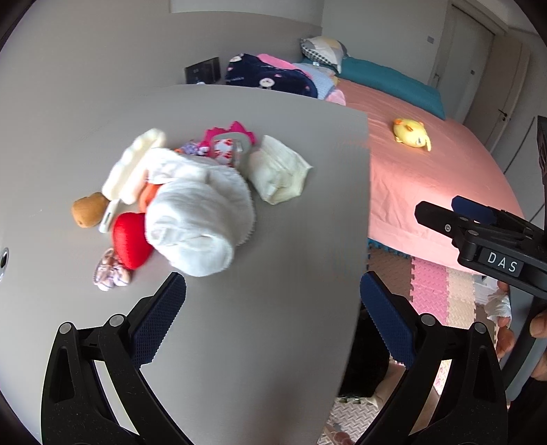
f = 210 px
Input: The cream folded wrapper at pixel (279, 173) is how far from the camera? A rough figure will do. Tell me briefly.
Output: From the lens, the cream folded wrapper at pixel (279, 173) is about 20 cm away.
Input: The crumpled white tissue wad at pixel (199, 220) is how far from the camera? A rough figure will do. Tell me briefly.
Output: From the lens, the crumpled white tissue wad at pixel (199, 220) is about 12 cm away.
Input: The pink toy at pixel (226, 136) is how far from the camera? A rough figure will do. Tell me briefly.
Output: From the lens, the pink toy at pixel (226, 136) is about 17 cm away.
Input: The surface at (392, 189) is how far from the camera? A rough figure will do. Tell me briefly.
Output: From the lens, the surface at (392, 189) is about 78 cm away.
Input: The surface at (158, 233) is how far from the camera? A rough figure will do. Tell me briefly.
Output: From the lens, the surface at (158, 233) is about 12 cm away.
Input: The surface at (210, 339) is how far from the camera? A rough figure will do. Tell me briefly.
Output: From the lens, the surface at (210, 339) is about 13 cm away.
